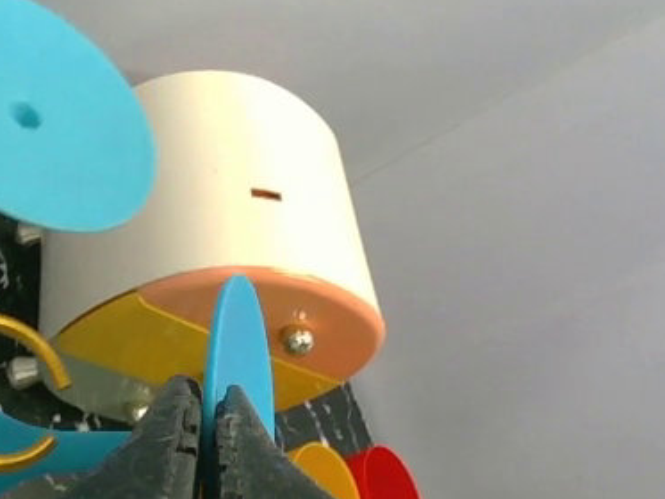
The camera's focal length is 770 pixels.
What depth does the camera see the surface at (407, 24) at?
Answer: 27.0 in
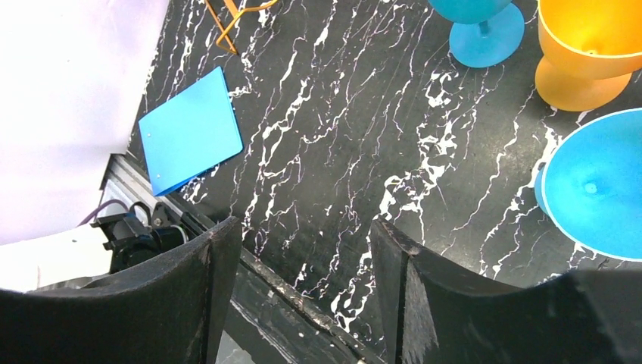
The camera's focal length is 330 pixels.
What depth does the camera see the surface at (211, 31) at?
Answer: 22.9 in
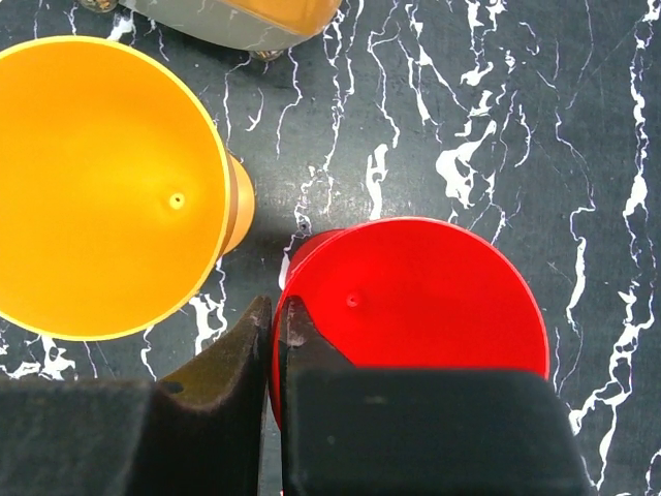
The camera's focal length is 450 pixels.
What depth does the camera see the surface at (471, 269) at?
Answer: 6.3 in
